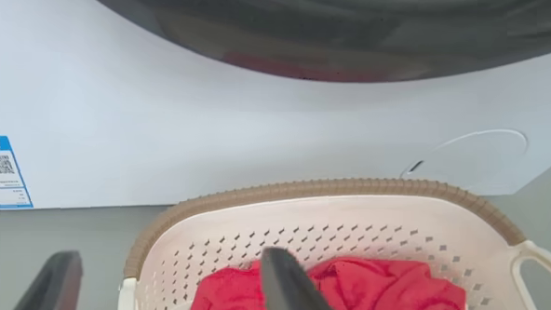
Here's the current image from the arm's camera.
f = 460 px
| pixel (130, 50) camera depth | 28.4cm |
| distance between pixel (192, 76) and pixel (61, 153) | 13.5cm |
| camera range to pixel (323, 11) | 26.8cm |
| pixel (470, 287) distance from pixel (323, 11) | 25.7cm |
